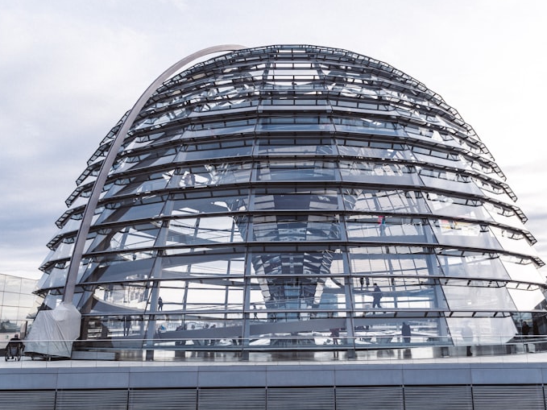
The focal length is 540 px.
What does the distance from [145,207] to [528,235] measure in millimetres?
16043

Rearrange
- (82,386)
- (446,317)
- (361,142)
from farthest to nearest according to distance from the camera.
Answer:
(361,142)
(446,317)
(82,386)

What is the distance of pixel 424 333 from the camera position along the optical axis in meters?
16.3

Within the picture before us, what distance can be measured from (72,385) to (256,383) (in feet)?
15.4

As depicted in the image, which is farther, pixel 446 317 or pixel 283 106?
pixel 283 106

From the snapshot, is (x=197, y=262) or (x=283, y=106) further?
(x=283, y=106)

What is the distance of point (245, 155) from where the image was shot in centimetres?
2012

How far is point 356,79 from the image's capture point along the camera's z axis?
2422 cm

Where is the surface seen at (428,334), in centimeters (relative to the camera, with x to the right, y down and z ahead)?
(469, 391, 1623)

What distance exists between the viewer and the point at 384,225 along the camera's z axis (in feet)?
60.7

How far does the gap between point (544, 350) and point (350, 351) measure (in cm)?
684

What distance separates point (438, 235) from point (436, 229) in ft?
0.96

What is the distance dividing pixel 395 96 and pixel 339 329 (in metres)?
12.0

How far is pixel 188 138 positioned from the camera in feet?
69.3

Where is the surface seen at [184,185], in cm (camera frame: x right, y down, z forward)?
(-326, -72, 1983)

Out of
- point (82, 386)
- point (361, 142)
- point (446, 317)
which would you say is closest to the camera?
point (82, 386)

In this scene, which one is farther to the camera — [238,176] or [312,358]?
[238,176]

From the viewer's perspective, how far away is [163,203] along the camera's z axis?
775 inches

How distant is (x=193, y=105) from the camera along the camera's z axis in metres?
23.1

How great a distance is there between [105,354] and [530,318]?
45.7 ft

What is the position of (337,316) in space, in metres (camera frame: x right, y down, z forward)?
(1.95, 3.38, 16.50)

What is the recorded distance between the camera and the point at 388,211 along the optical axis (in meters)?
18.8

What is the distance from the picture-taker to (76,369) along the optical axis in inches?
556
